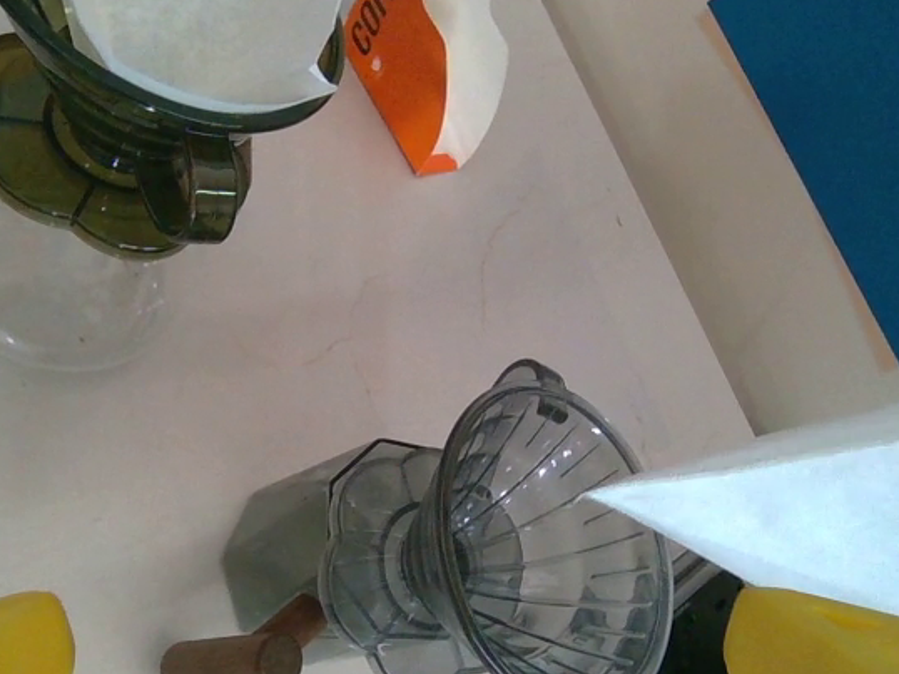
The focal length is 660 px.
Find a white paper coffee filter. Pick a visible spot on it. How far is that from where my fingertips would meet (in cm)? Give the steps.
Where the fingertips would meet: pixel (397, 623), depth ≈ 9.4 cm
White paper coffee filter: pixel (209, 44), depth ≈ 16.4 cm
Ahead = object depth − fingertip depth = 16.4 − 9.4 = 7.0 cm
Right of the fingertips ≈ -4.6 cm
Down from the fingertips ≈ -11.9 cm
Straight-line distance = √(ahead² + right² + down²) = √(7.0² + (-4.6)² + (-11.9)²) = 14.6 cm
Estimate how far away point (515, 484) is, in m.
0.25
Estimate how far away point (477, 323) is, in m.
0.48
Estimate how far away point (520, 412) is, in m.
0.23
